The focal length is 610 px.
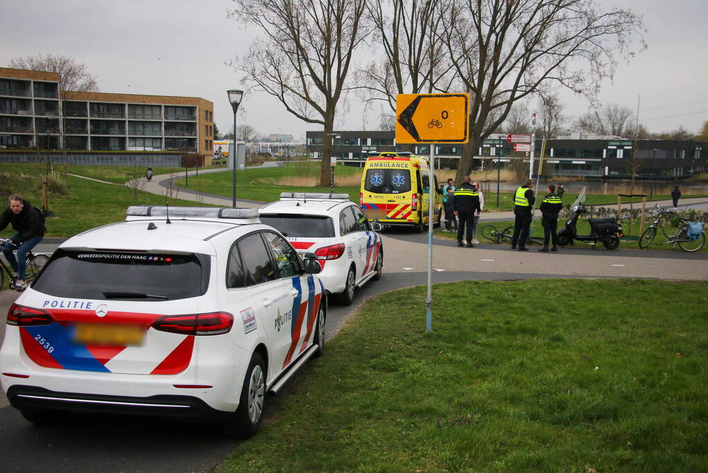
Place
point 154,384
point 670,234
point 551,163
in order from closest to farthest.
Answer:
point 154,384, point 670,234, point 551,163

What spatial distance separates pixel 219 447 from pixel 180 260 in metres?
1.37

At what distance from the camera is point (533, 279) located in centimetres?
1220

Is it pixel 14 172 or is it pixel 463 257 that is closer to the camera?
pixel 463 257

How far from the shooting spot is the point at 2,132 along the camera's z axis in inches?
3078

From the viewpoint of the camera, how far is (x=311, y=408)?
5.13 metres

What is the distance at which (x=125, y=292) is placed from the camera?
4.10 meters

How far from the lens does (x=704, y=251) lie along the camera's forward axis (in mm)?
17562

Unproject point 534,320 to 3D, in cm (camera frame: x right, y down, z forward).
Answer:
(240, 111, 812)

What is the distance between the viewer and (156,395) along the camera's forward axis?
398cm

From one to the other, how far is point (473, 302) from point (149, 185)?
37964 mm

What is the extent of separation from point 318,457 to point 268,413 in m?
1.04

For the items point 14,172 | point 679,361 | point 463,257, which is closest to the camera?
point 679,361

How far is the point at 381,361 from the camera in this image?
6340 millimetres

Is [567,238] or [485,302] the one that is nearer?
[485,302]

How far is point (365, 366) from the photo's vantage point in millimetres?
6277

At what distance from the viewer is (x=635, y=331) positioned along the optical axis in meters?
7.42

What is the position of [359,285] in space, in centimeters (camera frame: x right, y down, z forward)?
(9, 83, 1032)

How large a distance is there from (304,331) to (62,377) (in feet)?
7.83

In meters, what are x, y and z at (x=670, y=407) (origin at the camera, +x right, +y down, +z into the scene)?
(2.50, 1.35, 4.84)

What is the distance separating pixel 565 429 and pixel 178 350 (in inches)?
111

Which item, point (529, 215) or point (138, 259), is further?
point (529, 215)

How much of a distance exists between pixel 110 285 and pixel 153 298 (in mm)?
338
